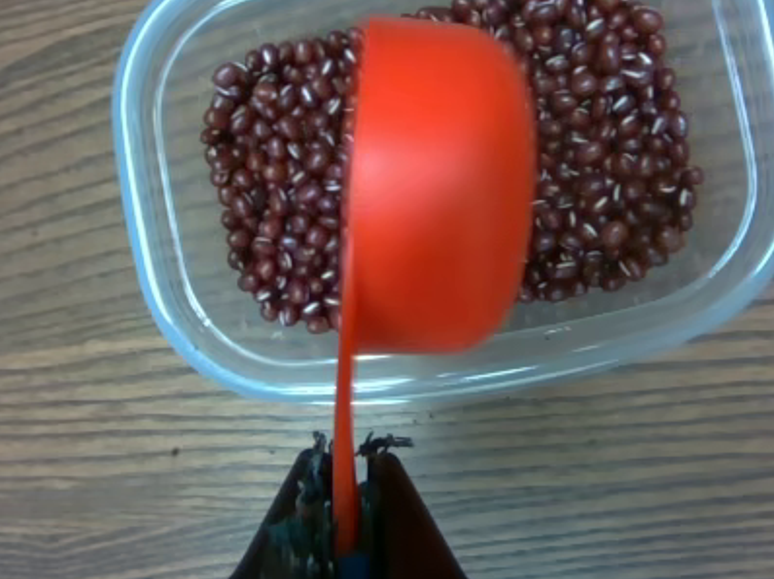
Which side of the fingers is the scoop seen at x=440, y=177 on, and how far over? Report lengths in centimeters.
right by 1.1
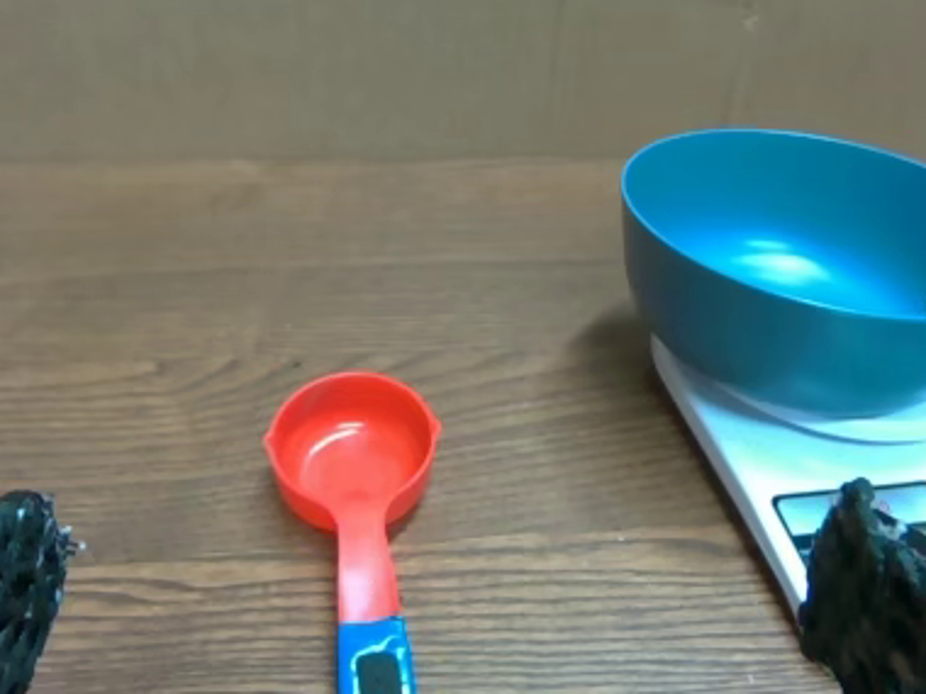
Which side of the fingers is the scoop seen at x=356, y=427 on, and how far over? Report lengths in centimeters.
left by 3.8
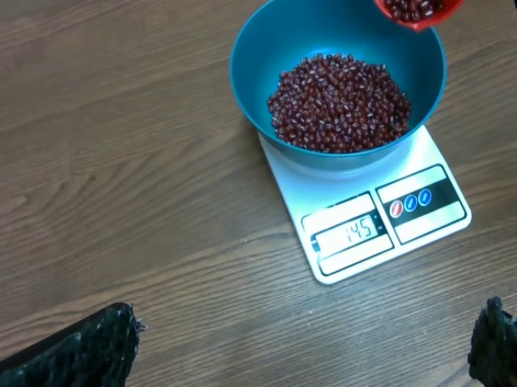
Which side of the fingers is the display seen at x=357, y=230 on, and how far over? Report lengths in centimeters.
right by 4.1
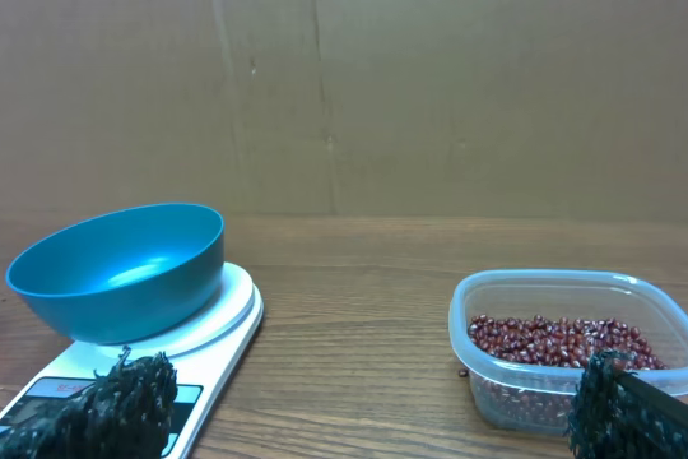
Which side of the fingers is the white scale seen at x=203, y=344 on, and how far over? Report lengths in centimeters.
left by 15.0
